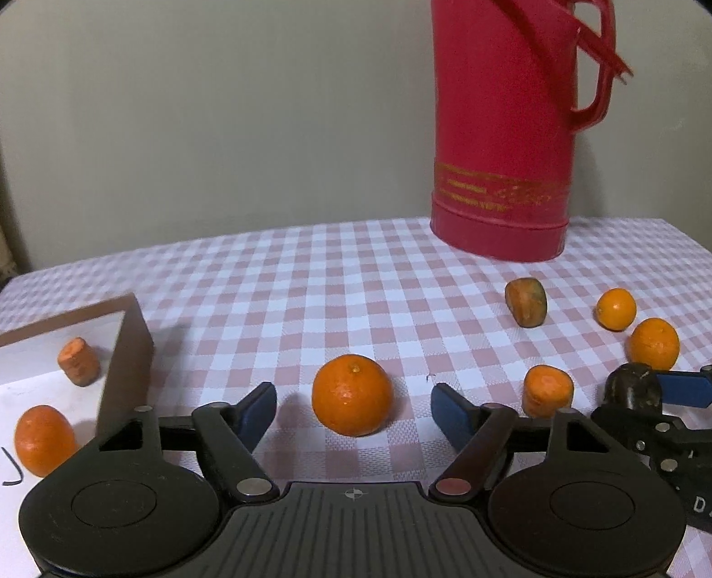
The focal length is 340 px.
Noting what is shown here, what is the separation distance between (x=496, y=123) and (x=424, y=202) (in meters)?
0.184

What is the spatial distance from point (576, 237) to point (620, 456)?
0.364 metres

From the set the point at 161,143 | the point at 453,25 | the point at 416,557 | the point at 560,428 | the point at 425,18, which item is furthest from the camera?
the point at 161,143

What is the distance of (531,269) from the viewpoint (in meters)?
0.281

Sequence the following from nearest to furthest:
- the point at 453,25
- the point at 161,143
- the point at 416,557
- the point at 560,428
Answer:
the point at 416,557
the point at 560,428
the point at 453,25
the point at 161,143

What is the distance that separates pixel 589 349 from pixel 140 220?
0.536 metres

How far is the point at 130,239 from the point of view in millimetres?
421

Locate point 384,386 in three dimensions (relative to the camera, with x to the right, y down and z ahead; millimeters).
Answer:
(13, 44, 149)

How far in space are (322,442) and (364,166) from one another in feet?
1.100

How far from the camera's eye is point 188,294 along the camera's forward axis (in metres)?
0.276

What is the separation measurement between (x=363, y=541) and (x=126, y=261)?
426 millimetres

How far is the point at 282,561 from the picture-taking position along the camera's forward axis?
0.128 feet

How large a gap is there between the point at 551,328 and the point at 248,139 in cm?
37.7

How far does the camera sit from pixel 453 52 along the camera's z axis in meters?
0.237

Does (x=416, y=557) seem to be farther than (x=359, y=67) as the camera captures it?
No

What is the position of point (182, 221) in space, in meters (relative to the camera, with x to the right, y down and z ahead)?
(-0.237, -0.095, 0.416)

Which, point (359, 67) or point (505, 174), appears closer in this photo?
point (505, 174)

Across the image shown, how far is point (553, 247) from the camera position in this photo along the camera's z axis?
29.2 centimetres

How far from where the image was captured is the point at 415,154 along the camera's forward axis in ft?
1.283

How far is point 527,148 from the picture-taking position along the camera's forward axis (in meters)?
0.244

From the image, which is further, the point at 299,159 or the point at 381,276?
the point at 299,159

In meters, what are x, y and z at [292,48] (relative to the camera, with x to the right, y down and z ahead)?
(-0.072, -0.281, 0.316)

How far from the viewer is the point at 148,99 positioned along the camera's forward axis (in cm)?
32.4
